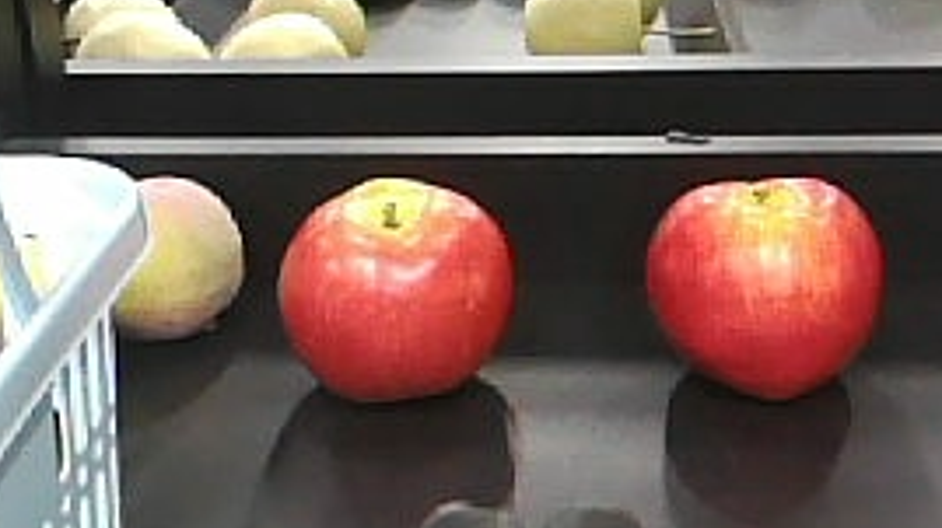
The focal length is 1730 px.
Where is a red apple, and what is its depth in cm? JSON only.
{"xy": [765, 274], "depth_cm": 69.0}
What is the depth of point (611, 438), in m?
0.704
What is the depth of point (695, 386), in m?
0.744
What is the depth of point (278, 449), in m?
0.704
